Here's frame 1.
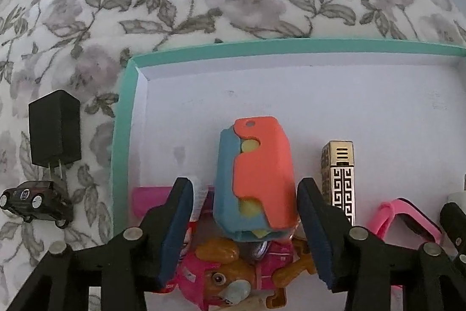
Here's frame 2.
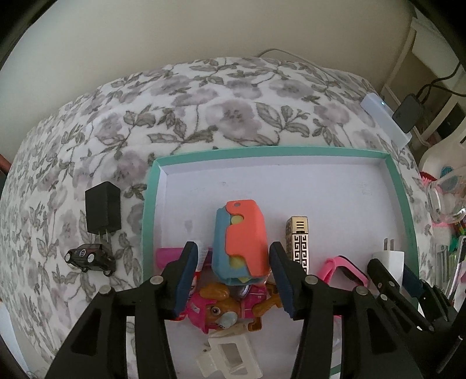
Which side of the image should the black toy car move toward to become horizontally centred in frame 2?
right

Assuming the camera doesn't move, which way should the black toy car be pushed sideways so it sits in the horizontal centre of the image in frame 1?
right

